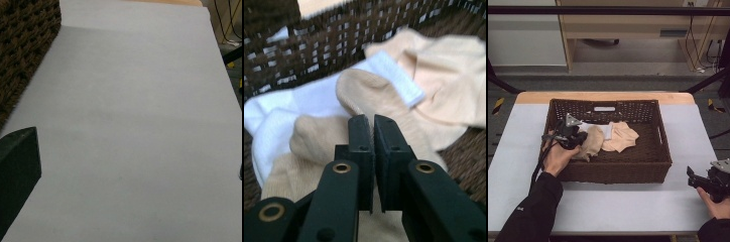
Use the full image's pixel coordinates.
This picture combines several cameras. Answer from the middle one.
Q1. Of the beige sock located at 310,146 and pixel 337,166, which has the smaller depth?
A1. Pixel 337,166

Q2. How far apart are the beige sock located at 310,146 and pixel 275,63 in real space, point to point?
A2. 4.5 inches

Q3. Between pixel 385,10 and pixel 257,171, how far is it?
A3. 7.4 inches

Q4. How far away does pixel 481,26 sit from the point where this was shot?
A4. 10.8 inches

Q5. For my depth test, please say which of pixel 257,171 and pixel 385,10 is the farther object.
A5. Pixel 385,10

